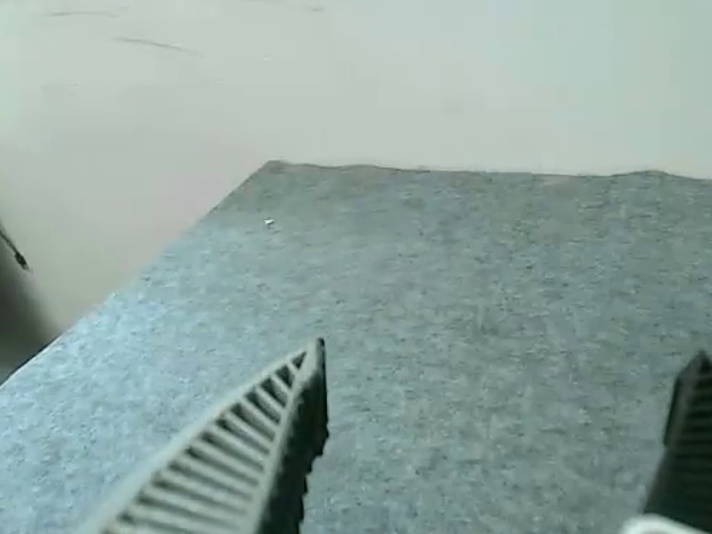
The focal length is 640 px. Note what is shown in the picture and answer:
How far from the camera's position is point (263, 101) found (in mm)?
631

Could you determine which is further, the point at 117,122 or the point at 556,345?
the point at 117,122

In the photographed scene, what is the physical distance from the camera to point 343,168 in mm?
617

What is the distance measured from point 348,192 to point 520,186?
15.4 centimetres

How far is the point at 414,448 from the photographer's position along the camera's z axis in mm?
329

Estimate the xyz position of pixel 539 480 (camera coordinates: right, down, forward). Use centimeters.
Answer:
(8.4, 9.8, 29.5)

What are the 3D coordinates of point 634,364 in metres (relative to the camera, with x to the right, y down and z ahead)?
(0.147, 0.051, 0.334)

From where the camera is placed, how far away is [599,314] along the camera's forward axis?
0.37 meters

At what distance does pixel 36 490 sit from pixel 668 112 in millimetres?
469

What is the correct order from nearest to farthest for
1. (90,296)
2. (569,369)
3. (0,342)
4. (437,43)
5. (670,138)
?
(569,369) < (670,138) < (437,43) < (90,296) < (0,342)

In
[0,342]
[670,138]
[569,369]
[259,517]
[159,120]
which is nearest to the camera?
[259,517]

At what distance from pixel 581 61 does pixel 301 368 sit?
0.42m

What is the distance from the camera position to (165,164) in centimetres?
76.3

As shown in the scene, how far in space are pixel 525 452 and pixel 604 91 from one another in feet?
0.93

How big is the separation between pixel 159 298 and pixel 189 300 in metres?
0.03

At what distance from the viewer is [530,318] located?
0.38m

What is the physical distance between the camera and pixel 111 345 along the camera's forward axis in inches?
18.60

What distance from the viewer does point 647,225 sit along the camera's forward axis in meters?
0.43

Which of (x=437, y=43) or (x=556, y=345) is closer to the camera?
(x=556, y=345)

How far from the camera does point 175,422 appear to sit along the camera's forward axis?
39.0cm

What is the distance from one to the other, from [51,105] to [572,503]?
76.8 cm

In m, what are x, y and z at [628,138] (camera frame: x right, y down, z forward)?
(0.204, -0.096, 0.468)

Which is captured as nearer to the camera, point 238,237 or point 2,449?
point 2,449
